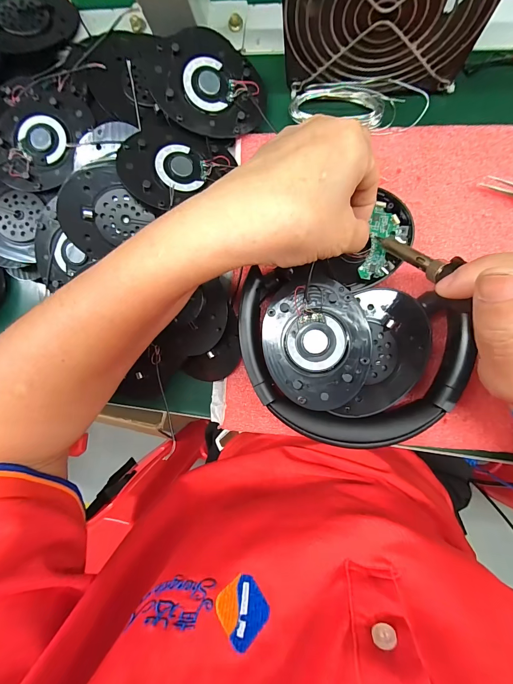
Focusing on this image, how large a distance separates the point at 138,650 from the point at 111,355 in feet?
0.439

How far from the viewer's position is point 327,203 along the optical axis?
0.152 m

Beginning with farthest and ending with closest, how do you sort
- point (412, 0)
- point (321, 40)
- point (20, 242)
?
point (20, 242), point (321, 40), point (412, 0)

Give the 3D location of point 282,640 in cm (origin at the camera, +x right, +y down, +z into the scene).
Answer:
(1.2, 14.5, 15.5)

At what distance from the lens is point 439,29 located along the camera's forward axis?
193mm

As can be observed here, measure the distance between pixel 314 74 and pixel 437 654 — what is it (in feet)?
1.187

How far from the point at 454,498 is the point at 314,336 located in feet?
1.347

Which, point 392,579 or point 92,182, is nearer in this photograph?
point 392,579

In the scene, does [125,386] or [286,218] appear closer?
[286,218]

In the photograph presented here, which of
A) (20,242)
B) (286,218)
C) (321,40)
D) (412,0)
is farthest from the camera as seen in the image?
(20,242)

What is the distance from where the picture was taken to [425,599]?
0.185 meters

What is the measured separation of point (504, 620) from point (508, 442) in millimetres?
104

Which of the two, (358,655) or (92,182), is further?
(92,182)

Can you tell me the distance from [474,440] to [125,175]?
1.025 ft

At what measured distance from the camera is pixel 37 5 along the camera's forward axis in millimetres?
276

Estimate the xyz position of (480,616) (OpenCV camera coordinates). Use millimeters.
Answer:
(126, 154, 180)

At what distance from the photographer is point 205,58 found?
235mm

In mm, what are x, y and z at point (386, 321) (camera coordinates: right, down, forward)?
(85, -13, 208)

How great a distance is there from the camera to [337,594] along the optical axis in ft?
0.587

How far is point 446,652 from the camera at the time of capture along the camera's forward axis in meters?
0.161

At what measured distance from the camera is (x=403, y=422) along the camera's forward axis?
214 mm

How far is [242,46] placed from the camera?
0.854ft

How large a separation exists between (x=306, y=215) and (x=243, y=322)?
10.0 cm
